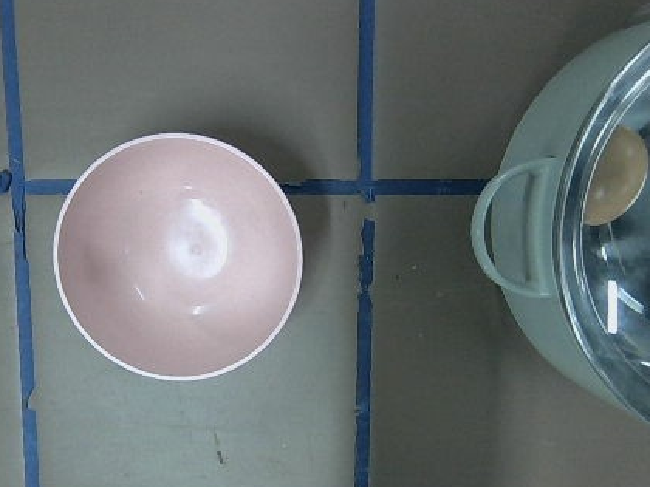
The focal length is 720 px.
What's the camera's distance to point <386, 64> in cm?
48.3 centimetres

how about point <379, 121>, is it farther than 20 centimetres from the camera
yes

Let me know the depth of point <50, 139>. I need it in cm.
48.2 centimetres

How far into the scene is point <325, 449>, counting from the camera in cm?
50.4 centimetres

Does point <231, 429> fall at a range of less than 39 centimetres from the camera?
no

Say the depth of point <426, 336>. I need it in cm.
49.9 centimetres

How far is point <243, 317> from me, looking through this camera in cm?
46.7 centimetres

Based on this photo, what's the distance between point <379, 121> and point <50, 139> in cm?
22.3 centimetres

